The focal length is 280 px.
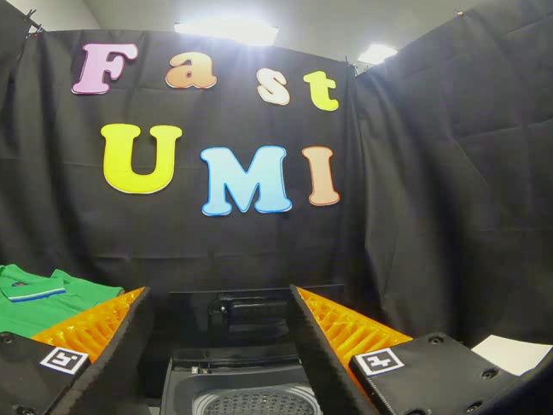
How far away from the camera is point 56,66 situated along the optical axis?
78.5 centimetres

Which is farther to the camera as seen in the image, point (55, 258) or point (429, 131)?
point (429, 131)

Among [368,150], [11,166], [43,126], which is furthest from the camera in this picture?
[368,150]

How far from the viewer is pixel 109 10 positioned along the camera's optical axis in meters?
1.748

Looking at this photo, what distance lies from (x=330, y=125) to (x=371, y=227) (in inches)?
23.56

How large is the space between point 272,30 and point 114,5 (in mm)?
1735

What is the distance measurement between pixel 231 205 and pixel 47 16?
6.564 ft

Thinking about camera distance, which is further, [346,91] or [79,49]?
[346,91]

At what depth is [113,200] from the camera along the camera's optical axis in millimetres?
926

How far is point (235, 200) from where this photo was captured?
3.591ft

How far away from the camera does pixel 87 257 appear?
2.844 ft

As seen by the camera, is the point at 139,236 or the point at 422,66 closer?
the point at 139,236

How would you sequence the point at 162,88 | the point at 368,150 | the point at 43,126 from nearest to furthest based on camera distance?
the point at 43,126 < the point at 162,88 < the point at 368,150

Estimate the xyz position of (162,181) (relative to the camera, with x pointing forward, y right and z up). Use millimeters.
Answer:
(1011, -438, 111)

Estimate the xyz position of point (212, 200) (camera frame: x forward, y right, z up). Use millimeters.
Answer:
(1064, -249, 31)

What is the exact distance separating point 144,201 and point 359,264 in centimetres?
97.4

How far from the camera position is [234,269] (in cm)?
106.9

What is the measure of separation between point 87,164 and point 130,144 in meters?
0.197

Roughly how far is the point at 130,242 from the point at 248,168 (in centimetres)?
57.6

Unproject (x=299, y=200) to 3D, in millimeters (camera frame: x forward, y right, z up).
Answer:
(1201, 102, 34)

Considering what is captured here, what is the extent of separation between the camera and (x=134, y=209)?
37.66 inches

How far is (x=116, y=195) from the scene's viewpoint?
0.932 m

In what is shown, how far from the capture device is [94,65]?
2.905 ft
